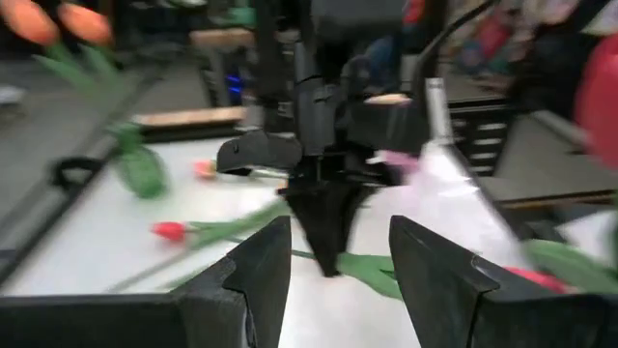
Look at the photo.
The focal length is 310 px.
Looking at this photo, what's the depth of point (35, 182) in inches?
Answer: 88.3in or so.
How far away from the viewer does point (88, 272) sit in inches?
Answer: Looks like 17.5in.
is point (417, 174) further away than 10in from cam
Answer yes or no.
Answer: yes
